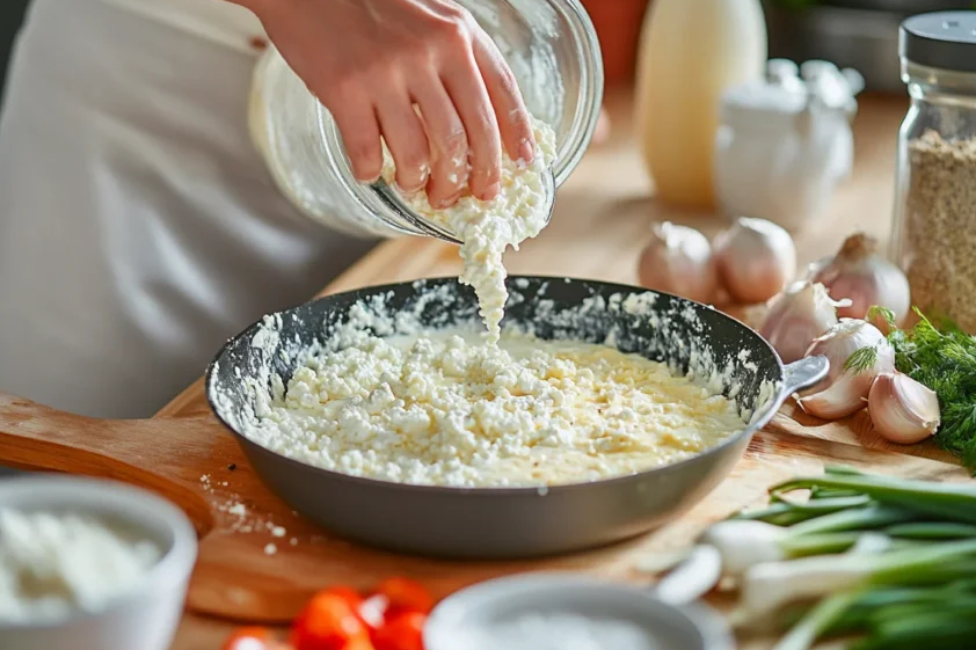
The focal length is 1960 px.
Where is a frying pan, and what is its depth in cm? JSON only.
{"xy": [518, 504], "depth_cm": 83.7}
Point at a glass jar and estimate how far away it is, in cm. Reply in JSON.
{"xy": [971, 166], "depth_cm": 106.7}
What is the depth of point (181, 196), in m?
1.247
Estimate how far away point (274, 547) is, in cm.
88.1
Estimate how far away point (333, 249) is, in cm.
130.9
